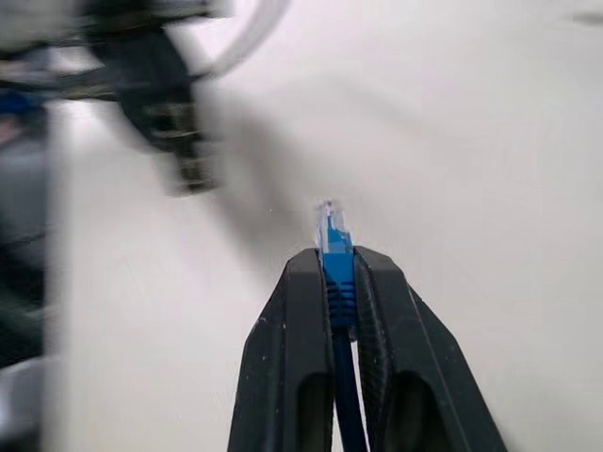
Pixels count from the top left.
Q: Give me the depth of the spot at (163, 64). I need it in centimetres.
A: Its depth is about 13.6 cm.
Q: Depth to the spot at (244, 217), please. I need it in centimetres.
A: 24.0 cm.
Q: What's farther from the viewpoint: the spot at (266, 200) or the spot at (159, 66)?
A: The spot at (266, 200) is deeper.
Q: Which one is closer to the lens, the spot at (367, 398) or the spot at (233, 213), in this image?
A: The spot at (367, 398) is the nearer one.
